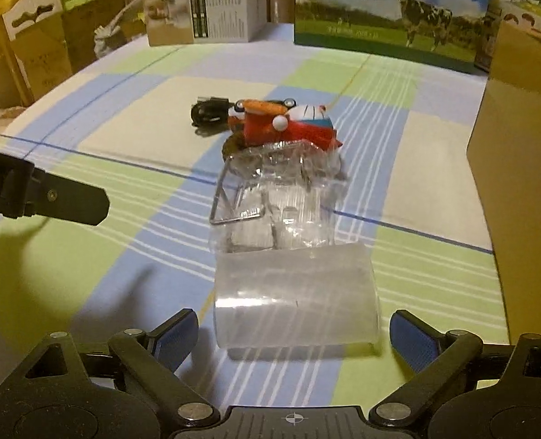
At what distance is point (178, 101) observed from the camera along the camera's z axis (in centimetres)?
33.9

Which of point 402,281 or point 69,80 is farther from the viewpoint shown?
point 69,80

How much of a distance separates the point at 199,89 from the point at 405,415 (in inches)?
14.64

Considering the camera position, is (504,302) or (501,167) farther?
(501,167)

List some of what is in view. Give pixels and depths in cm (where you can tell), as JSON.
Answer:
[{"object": "pack", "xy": [281, 201]}, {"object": "cup", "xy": [294, 300], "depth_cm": 14.6}]

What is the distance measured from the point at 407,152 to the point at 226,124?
0.160 m

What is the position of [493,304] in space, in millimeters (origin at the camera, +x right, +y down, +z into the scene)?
(126, 48, 158)

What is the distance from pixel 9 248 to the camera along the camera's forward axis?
20.4 cm

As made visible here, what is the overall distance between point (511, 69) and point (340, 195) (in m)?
0.150

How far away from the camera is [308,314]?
0.143 m

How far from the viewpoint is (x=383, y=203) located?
219 mm

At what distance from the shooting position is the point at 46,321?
0.532 ft

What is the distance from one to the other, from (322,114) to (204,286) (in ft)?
0.455

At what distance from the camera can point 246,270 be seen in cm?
15.8

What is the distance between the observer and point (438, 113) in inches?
12.18

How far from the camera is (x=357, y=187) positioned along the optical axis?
0.757ft

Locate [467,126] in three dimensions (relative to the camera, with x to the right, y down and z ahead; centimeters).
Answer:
(19.9, -9.8, 29.5)

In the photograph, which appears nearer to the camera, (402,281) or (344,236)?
(402,281)
